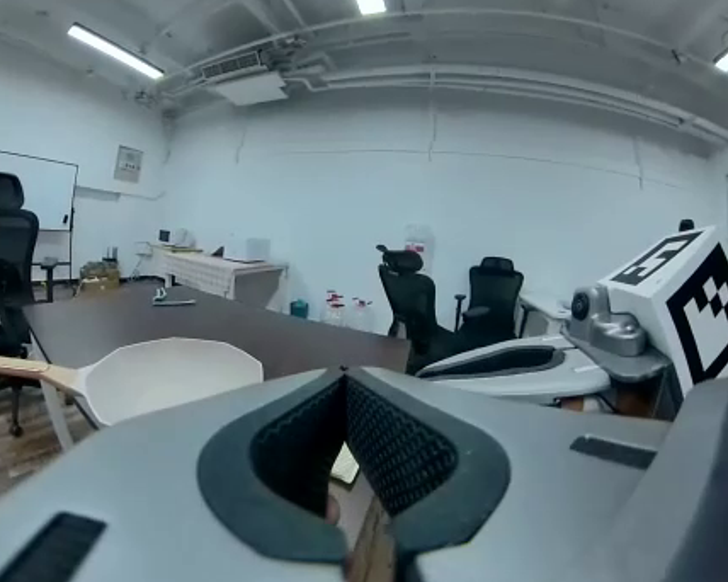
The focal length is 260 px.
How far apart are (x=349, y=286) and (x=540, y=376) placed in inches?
117.77

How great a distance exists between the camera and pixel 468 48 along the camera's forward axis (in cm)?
215.3

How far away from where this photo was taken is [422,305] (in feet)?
5.508

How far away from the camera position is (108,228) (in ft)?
10.356

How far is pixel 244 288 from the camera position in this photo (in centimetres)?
261.4

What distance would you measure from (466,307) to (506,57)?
9.940 ft

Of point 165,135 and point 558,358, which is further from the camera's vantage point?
point 165,135

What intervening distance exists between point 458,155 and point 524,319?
1.955m

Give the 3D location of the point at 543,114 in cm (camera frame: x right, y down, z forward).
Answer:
(230.6, -208.1, 240.3)

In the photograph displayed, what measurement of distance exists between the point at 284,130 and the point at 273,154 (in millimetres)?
400

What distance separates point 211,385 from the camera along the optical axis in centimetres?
49.5

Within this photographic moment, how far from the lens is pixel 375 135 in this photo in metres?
2.879

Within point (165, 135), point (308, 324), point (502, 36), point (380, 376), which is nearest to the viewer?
point (380, 376)

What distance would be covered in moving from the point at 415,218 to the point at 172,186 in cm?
438.6

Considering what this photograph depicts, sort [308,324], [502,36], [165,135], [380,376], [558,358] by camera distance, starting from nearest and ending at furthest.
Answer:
1. [380,376]
2. [558,358]
3. [308,324]
4. [502,36]
5. [165,135]

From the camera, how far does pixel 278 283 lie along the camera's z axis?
326.7cm

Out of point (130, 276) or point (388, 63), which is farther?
point (130, 276)

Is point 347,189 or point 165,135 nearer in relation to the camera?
point 347,189

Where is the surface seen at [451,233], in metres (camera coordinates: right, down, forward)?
(1.006, -0.630, 2.819)

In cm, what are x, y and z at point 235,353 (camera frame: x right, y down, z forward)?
(-27.2, 14.1, 51.7)

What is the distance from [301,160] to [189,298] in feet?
9.034

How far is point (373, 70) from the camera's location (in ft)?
7.385

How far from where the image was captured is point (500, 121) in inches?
100.00
